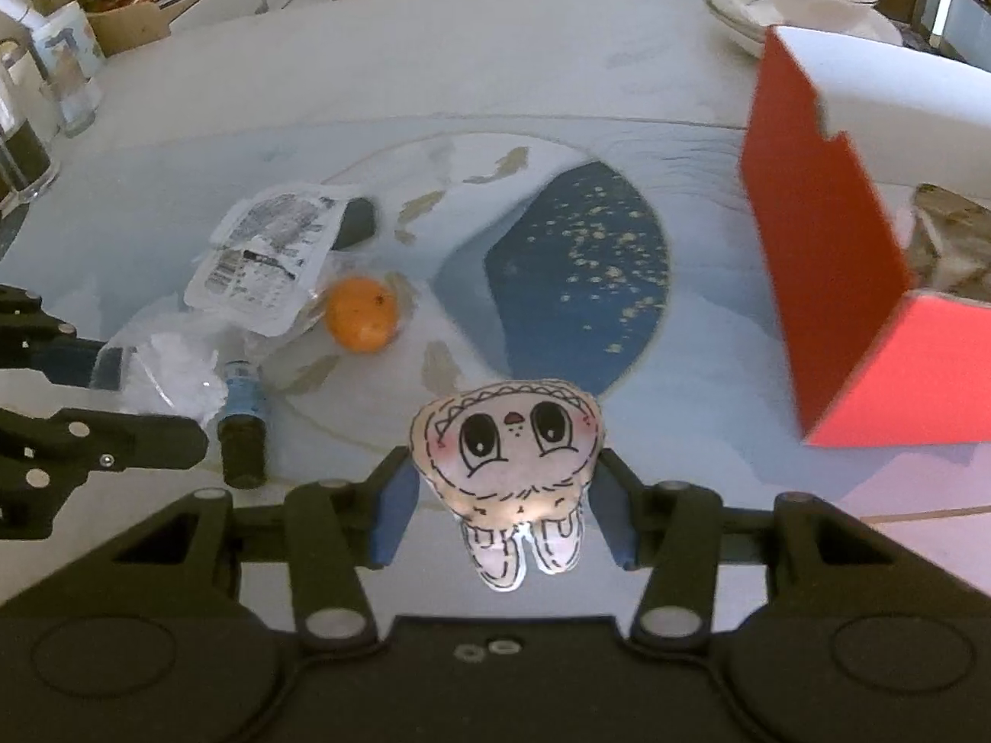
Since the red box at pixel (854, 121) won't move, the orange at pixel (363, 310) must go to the right in the image to meet it.
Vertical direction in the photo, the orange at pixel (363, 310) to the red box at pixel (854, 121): up.
